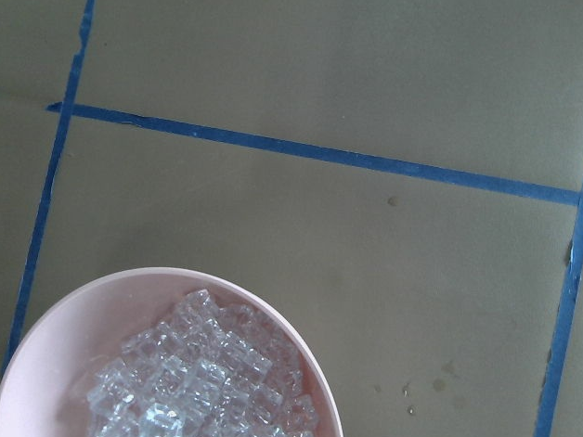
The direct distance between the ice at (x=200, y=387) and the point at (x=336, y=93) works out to 9.0 inches.
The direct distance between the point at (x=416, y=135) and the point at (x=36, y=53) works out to 12.7 inches.
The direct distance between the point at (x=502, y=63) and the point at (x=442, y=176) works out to 3.6 inches.
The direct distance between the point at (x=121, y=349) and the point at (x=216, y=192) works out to 5.2 inches.
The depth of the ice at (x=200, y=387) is 11.0 inches.
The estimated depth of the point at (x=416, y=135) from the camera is 12.4 inches.
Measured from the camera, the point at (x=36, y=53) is 14.3 inches away.
